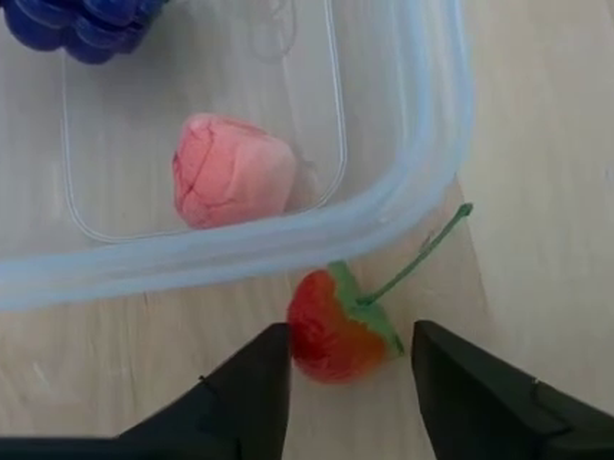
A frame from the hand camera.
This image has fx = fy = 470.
To open up space between the gripper and the green stem seen at 465,210, which way should the gripper move sideways?

left

The green stem seen at 465,210 is fixed in place; which horizontal direction should the small stemmed red fruit seen at 342,332 be shifted to reach it?

right

Down or up in the image: which way moves the gripper away from the green stem seen at 465,210?

down

As seen in the frame, should the green stem seen at 465,210 be carried up or down to reach the small stemmed red fruit seen at 342,332?

down

